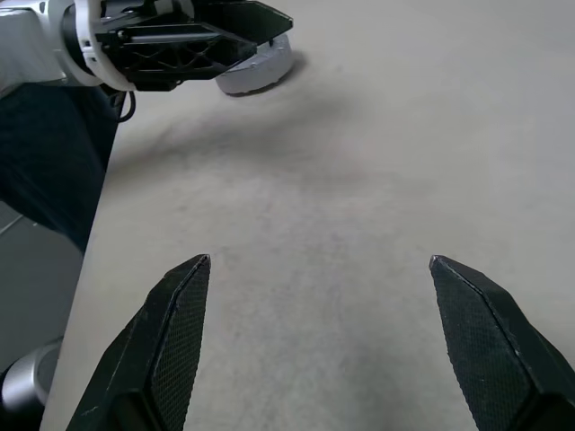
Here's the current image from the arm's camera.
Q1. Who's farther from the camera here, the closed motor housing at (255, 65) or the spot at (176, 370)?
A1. The closed motor housing at (255, 65)

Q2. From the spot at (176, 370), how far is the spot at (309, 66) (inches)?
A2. 13.4 in

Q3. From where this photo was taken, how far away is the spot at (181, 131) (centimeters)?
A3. 33.1 cm

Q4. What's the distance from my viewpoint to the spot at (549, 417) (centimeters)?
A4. 6.1 cm

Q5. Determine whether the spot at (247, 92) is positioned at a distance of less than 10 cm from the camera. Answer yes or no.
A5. No

